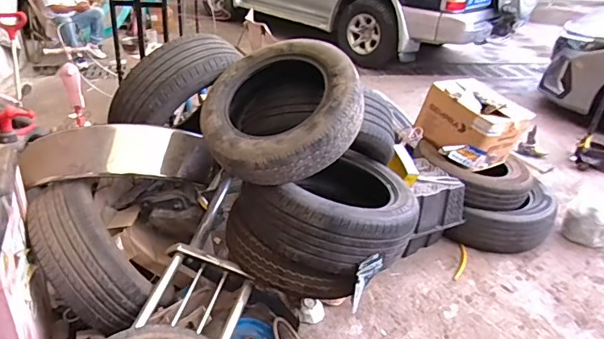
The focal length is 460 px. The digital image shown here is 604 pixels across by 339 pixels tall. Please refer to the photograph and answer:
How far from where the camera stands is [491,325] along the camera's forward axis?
210.5 centimetres

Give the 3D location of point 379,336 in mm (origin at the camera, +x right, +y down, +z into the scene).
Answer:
(328, 717, 2004)

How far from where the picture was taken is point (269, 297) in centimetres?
188.4

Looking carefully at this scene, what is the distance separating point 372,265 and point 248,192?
19.69 inches

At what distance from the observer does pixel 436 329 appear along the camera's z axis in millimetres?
2039

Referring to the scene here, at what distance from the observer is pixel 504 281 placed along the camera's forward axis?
7.733 feet

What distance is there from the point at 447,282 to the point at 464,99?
3.123ft

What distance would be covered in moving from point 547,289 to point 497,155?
70.1 centimetres

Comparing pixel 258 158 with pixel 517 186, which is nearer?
pixel 258 158

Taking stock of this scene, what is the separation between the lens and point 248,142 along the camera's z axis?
1.446 metres

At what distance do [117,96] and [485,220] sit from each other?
6.383 feet

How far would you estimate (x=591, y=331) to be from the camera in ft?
7.010

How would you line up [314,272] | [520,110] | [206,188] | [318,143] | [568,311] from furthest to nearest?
[520,110]
[568,311]
[206,188]
[314,272]
[318,143]

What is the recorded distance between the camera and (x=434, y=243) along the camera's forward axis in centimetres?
244.7

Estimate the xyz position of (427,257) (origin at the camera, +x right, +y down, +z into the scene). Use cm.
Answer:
(64.8, 45.4, 243.6)

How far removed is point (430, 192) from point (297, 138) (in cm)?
109.2

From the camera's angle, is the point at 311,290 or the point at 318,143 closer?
the point at 318,143

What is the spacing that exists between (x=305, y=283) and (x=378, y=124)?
0.696 meters

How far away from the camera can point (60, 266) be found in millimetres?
1450

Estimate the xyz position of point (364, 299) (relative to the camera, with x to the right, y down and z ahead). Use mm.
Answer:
(284, 596, 2132)

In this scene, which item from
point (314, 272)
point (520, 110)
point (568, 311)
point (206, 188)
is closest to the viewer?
point (314, 272)

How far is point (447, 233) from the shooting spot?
2503mm

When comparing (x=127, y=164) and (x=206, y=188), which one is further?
(x=206, y=188)
